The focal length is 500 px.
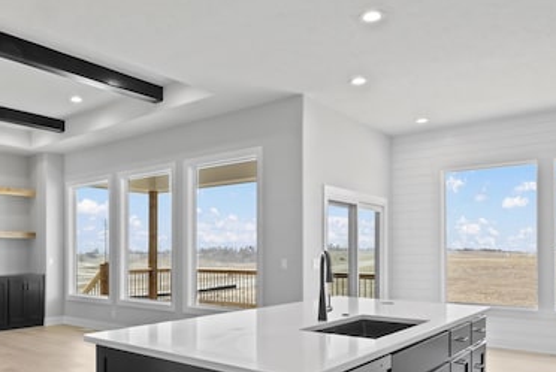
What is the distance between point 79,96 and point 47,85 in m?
0.52

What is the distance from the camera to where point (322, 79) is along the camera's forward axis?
5.23 metres

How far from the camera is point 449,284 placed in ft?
23.5

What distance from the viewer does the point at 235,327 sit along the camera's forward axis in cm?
247

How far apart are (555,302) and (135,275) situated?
18.3ft

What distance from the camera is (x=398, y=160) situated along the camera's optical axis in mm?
7706

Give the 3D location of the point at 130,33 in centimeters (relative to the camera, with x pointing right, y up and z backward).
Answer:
(-119, 122, -402)

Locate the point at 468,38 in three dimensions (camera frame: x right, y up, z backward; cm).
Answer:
(149, 116, -434)

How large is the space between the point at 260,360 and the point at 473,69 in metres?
4.16

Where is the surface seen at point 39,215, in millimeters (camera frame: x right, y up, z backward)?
(-4181, -514, -8253)

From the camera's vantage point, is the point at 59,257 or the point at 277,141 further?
the point at 59,257

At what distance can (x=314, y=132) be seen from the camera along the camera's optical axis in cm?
588

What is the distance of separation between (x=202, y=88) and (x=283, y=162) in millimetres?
1208

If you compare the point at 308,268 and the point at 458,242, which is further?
the point at 458,242

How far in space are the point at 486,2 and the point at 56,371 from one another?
5.00 meters

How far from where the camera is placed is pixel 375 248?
728 centimetres

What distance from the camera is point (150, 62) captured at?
4.64 metres

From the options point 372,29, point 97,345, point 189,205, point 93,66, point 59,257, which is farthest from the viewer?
point 59,257

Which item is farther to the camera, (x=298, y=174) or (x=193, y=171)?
(x=193, y=171)

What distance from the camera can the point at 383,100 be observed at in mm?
5997

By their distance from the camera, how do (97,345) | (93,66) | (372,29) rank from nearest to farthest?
1. (97,345)
2. (372,29)
3. (93,66)

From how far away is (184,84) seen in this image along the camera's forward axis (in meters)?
5.73

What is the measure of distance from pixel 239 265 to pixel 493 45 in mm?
3584
